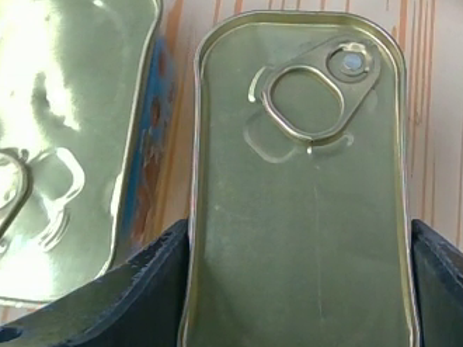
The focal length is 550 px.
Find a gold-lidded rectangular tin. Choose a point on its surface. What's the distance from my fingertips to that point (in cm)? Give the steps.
Where the fingertips would meet: pixel (300, 238), depth ≈ 14.9 cm
Gold-lidded rectangular tin: pixel (299, 328), depth ≈ 11.9 cm
Forward = object depth − fingertip depth = 11.9 − 14.9 = -3.0 cm
Right of the fingertips ≈ 0.0 cm
Down from the fingertips ≈ 1.6 cm
Distance = √(forward² + right² + down²) = √((-3.0)² + 0.0² + 1.6²) = 3.4 cm
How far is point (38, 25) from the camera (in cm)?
15.7
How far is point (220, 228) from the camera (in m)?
0.13
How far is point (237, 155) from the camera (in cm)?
13.3
